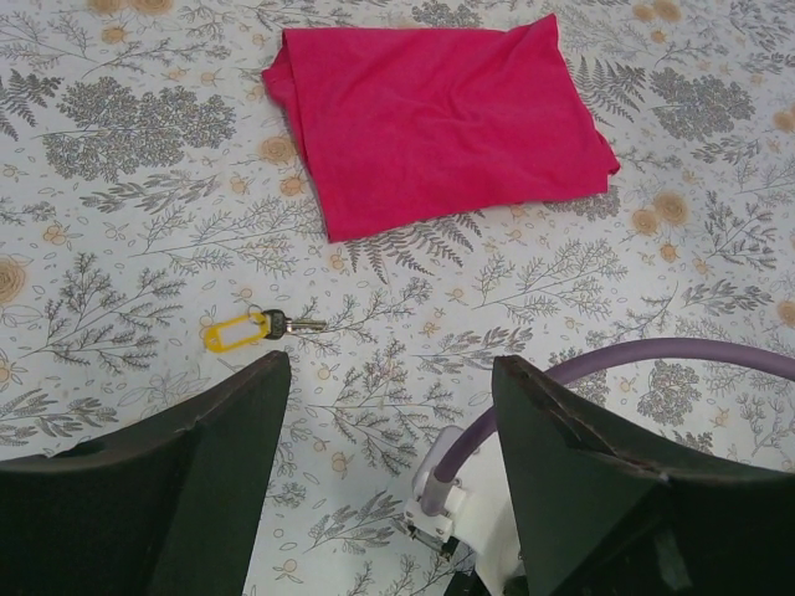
claw tip to the red cloth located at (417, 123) distance ... 35.6 centimetres
